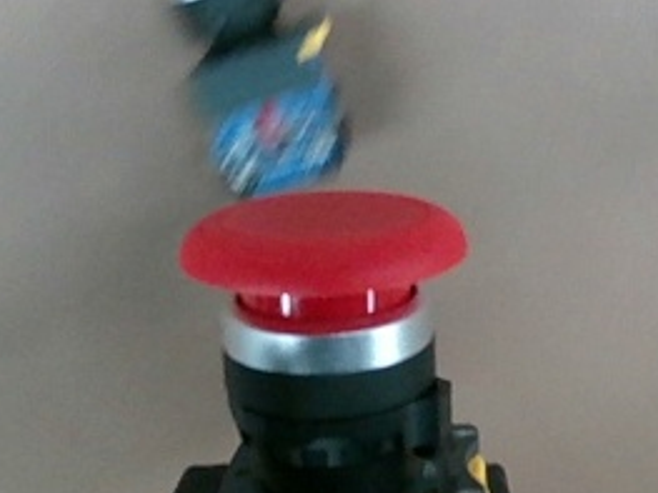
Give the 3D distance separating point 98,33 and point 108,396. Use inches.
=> Approximately 4.8 in
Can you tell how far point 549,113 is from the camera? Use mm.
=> Approximately 291 mm
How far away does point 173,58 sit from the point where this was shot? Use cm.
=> Approximately 29.5 cm
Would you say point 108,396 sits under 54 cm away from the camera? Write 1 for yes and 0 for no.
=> 1
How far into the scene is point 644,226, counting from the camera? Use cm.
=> Approximately 30.1 cm
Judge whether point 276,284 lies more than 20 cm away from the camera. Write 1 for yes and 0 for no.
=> 0
